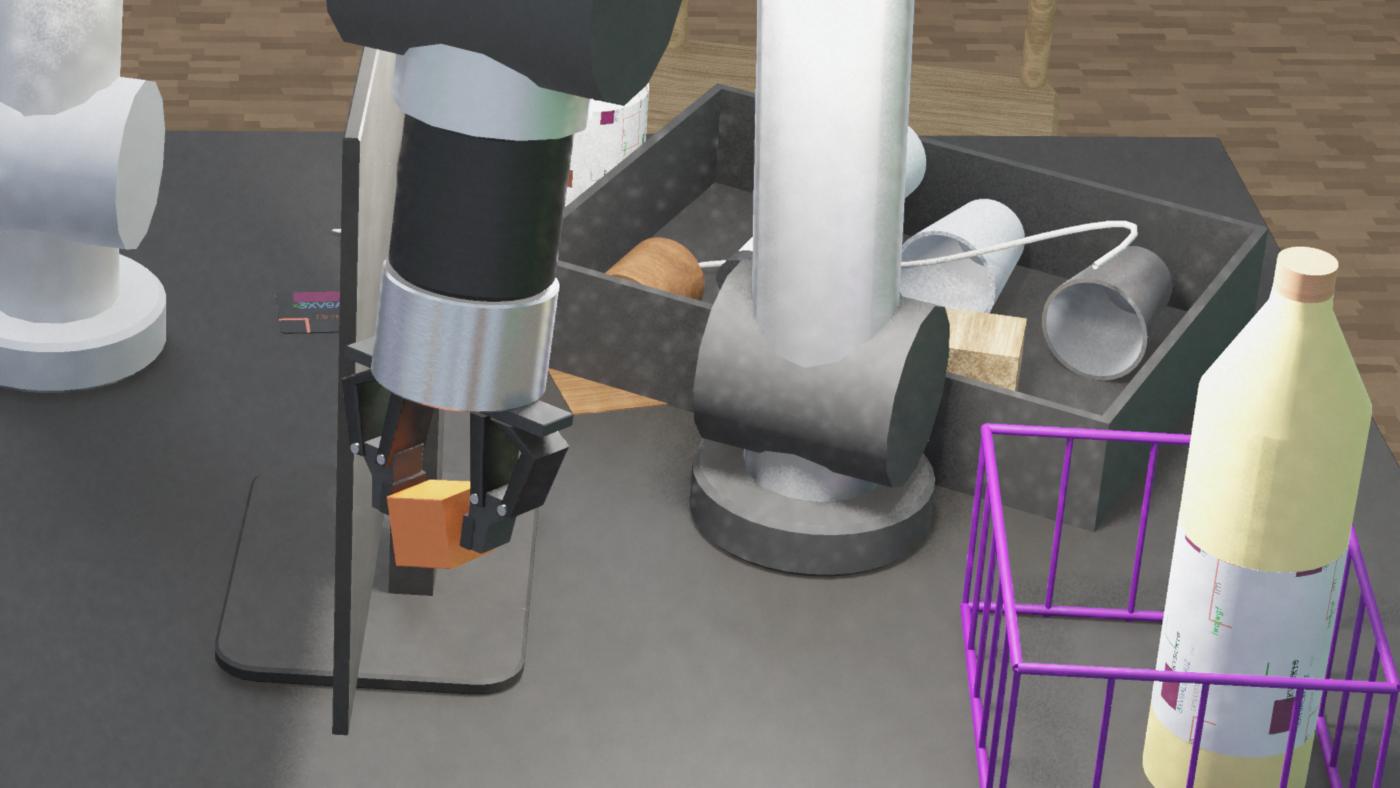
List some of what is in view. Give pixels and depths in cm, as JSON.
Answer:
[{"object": "cup", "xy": [967, 274], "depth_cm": 242.5}]

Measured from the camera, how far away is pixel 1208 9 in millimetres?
5184

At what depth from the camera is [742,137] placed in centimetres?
252.3

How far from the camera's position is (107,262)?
88.64 inches

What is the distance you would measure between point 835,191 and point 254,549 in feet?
1.292

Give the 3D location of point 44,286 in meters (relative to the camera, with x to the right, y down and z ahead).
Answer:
(-0.401, -0.066, 2.234)

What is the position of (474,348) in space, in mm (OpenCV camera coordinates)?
(-95, -19, 1535)

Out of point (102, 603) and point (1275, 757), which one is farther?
point (102, 603)

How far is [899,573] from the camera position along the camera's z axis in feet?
6.970

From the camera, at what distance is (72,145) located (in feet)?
7.150

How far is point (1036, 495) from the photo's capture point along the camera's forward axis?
7.170ft

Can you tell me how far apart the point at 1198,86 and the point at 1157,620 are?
2.939 meters

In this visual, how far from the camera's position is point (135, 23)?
4907 millimetres

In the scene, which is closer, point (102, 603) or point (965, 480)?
point (102, 603)

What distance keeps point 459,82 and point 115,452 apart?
2.486 ft

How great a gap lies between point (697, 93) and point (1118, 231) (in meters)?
1.359

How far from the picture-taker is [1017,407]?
216.5cm

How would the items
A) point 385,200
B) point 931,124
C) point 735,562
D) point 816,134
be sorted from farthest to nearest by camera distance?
point 931,124, point 735,562, point 816,134, point 385,200
